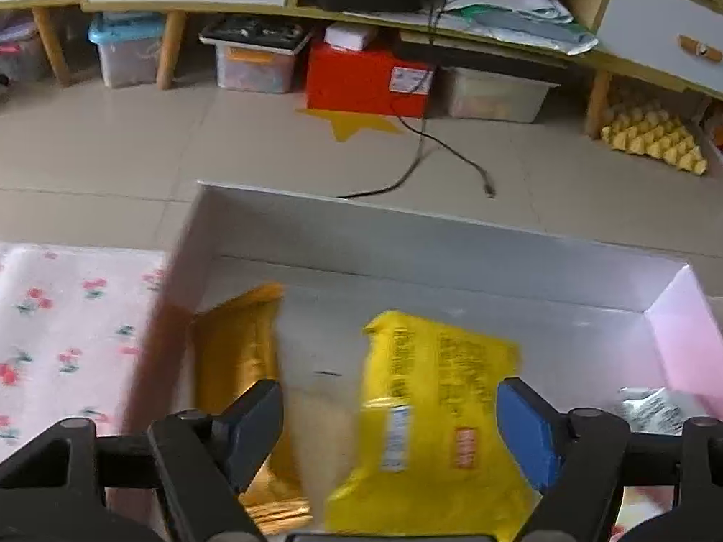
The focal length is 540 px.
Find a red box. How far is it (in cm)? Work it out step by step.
Position in the image: (356, 82)
Edges: (306, 72), (430, 84)
Span in pixels = √((430 - 306)² + (84 - 72)²) = 125 px
Real span ≈ 22.5 cm
Depth = focal length × real span / span in pixels = 540 × 22.5 / 125 = 97.2 cm
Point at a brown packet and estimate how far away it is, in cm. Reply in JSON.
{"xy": [236, 351], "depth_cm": 20.0}
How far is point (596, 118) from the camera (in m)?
1.042
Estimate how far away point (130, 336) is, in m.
0.213
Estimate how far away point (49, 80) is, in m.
0.901
